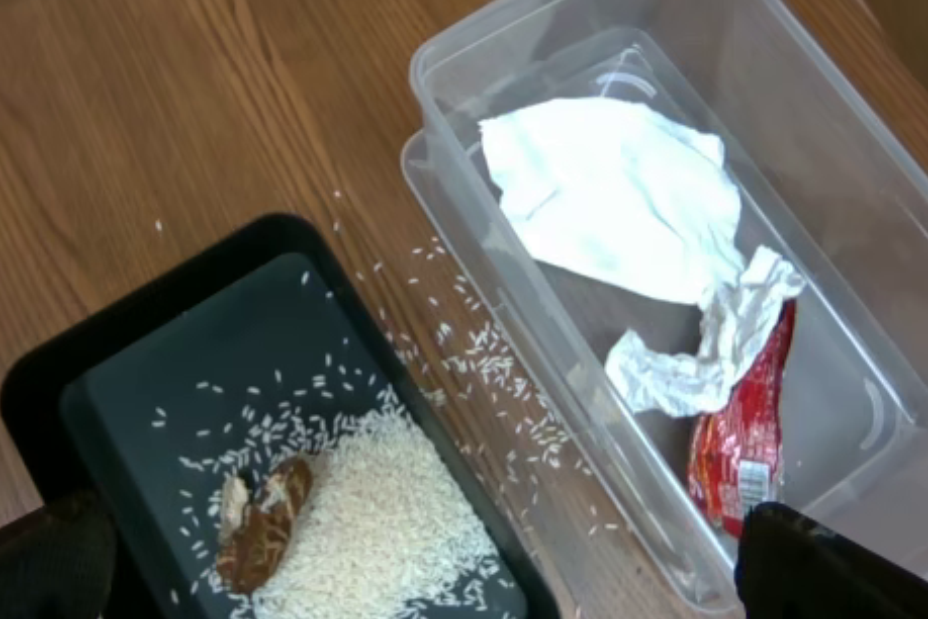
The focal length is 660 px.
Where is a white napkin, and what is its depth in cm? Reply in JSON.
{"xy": [621, 197], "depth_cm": 38.9}
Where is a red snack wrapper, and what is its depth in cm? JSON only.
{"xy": [734, 464], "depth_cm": 34.4}
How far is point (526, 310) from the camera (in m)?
0.369
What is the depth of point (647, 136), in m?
0.398
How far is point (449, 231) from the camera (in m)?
0.404
